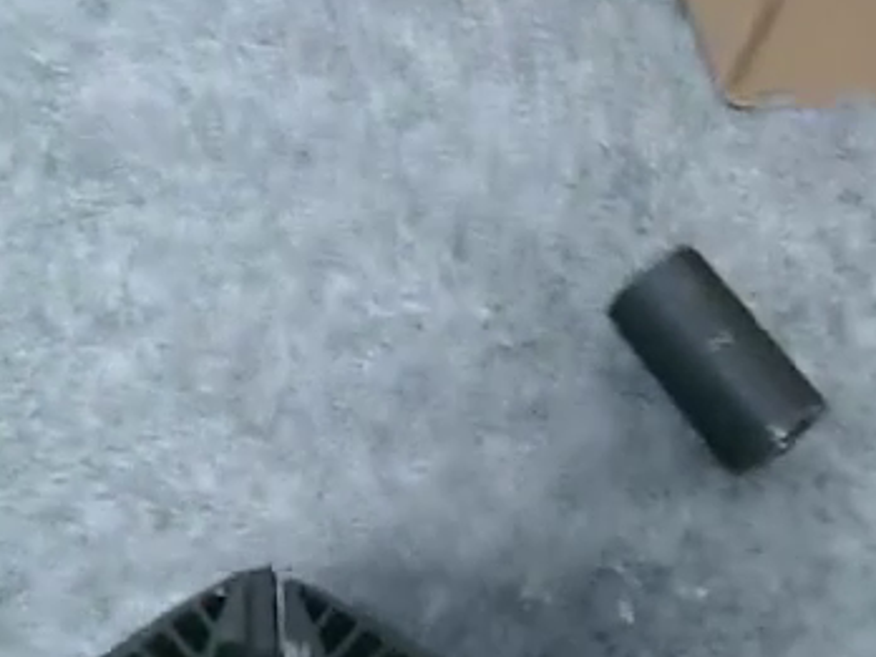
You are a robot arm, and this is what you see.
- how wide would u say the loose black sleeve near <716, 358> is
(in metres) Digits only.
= 0.018
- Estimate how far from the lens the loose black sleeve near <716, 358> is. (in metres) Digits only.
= 0.176
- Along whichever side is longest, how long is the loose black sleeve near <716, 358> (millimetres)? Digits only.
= 36
